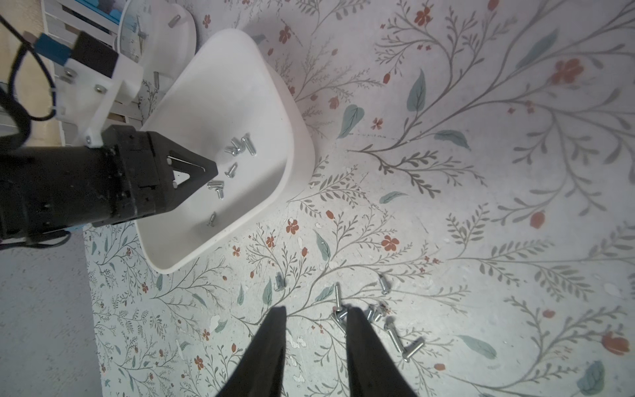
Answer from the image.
Input: What lateral offset separates the round white clock at [158, 38] from the gripper's fingertips? Roughly is fine. Use a full sentence.
Output: The off-center distance of the round white clock at [158, 38] from the gripper centerline is 8in to the left.
Input: i need the depth for the round white clock at [158, 38]
Roughly is fine. Use a full sentence.
Output: The distance from the camera to the round white clock at [158, 38] is 11in.
Input: Give the up/down error between the gripper's forward axis and the round white clock at [158, 38], measured in the wrist camera view. Roughly is fine. Use a full sentence.
Output: In the tool frame, the up-or-down offset from the tool line to the round white clock at [158, 38] is 5in up.
